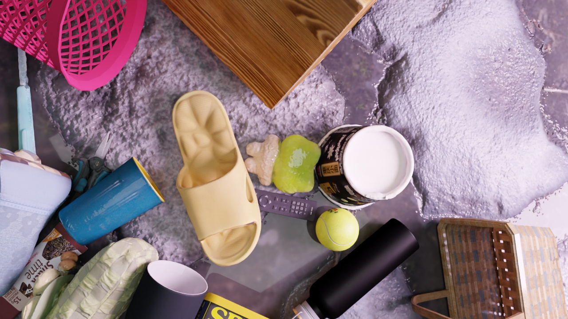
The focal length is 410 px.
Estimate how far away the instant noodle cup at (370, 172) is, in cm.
61.0
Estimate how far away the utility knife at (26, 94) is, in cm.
58.9
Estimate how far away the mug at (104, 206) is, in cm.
56.6
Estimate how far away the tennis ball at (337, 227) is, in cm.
62.1
